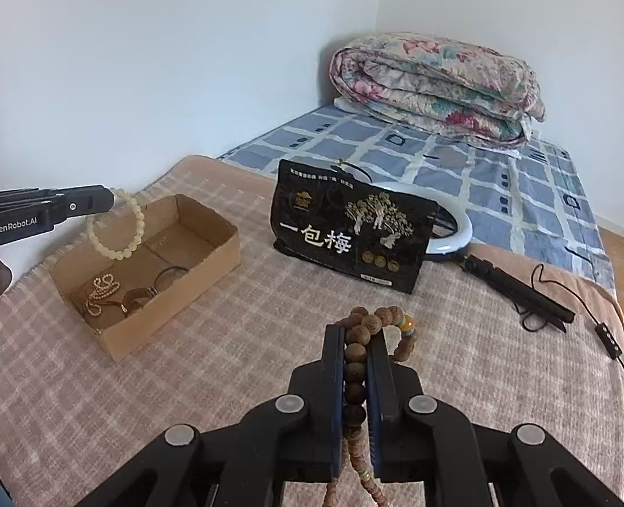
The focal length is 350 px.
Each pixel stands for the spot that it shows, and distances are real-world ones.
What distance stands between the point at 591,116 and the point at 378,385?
1696 mm

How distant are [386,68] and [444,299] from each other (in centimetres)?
88.0

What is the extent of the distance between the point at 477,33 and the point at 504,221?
1.02m

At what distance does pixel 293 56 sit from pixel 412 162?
0.50 meters

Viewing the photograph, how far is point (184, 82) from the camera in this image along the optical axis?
0.67m

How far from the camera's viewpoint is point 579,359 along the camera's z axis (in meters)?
0.40

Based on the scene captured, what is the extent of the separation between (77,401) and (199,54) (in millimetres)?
695

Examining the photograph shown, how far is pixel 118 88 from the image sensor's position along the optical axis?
0.53 meters

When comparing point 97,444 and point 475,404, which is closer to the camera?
point 97,444

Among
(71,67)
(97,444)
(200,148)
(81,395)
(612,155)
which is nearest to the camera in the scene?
(97,444)

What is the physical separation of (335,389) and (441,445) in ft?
0.10

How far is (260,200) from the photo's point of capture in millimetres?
676

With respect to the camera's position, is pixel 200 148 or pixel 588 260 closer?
pixel 588 260

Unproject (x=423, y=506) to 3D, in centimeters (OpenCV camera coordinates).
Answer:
(10.2, 25.2, 27.1)

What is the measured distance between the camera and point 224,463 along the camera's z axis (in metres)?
0.07

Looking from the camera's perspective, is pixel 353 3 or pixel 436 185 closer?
pixel 436 185

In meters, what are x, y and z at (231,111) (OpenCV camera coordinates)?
(-0.214, -0.364, 0.852)

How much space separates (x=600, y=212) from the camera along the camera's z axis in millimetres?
1299

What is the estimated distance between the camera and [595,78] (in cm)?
100.5

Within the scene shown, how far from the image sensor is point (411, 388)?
0.286 feet

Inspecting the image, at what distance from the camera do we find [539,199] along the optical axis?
0.83 metres

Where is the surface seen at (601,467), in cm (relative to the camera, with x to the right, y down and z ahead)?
(34.5, 27.2, 26.2)

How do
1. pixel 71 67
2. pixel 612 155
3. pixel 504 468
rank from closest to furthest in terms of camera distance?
pixel 504 468
pixel 71 67
pixel 612 155
